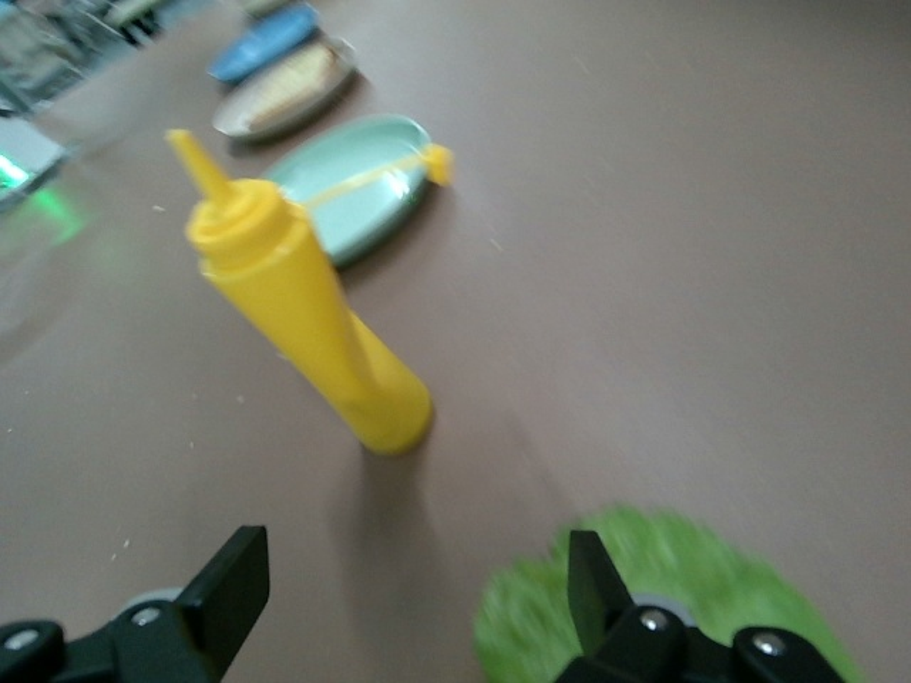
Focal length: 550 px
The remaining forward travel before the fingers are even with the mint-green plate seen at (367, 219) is 293 millimeters.
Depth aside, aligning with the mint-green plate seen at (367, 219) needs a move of 59 millimeters left and 126 millimeters up.
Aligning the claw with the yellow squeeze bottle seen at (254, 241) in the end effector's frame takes 62 millimeters left and 92 millimeters up.
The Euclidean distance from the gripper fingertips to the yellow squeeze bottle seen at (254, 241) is 120 millimeters.
